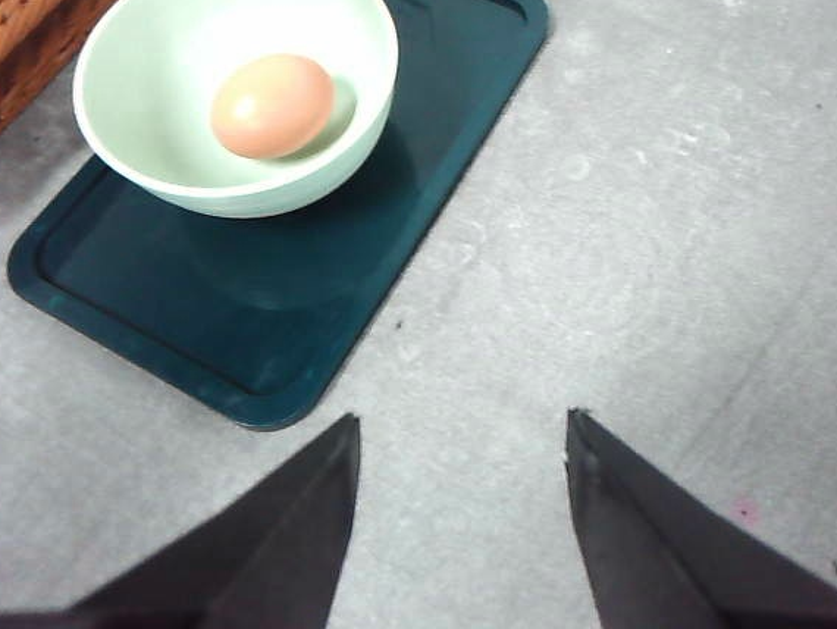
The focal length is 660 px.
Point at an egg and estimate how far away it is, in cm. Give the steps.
Position in the image: (273, 106)
Endpoints: (212, 106), (332, 106)
Span in the image = 332 - 212 = 120 px
True span ≈ 5.3 cm
Depth = focal length * true span / span in the image = 660 * 5.3 / 120 = 29.1 cm
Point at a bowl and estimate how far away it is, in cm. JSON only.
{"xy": [223, 8], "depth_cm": 31.5}
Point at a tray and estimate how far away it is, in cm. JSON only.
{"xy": [244, 312], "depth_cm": 29.5}
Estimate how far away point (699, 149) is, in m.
0.328
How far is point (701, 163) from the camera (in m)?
0.324
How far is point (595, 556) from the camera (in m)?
0.103
